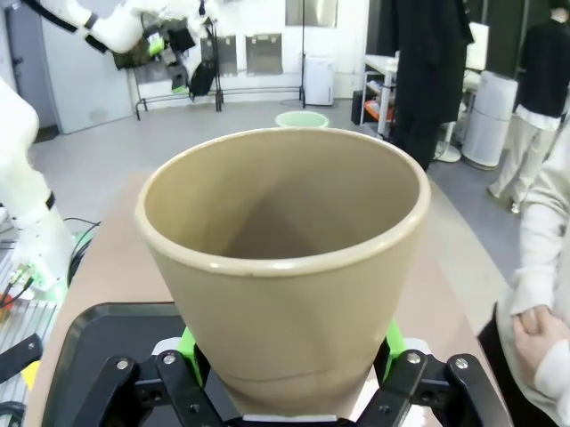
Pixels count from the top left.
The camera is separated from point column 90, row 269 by 459 millimetres.
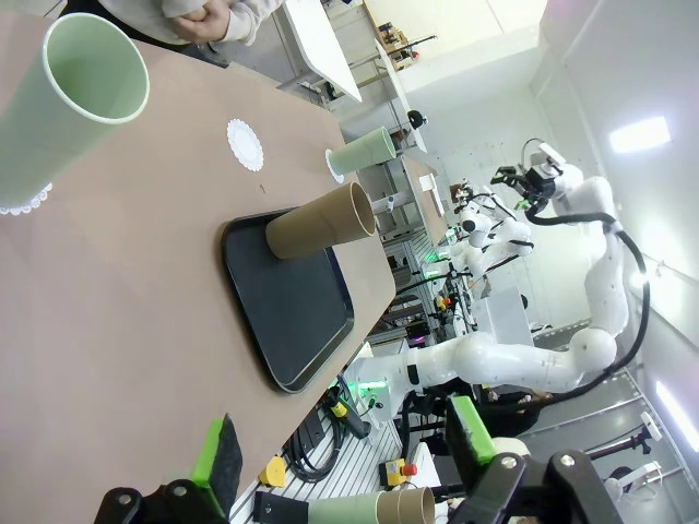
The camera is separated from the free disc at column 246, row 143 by 640 millimetres.
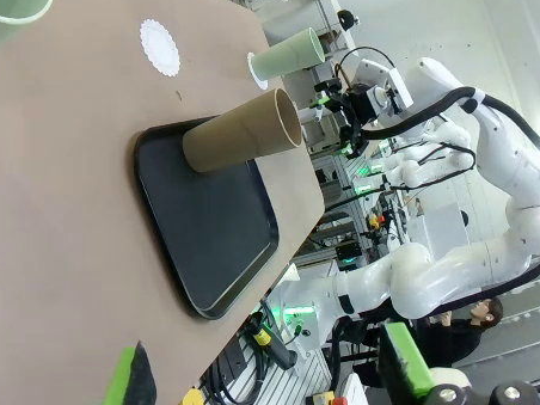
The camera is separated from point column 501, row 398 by 91 millimetres.
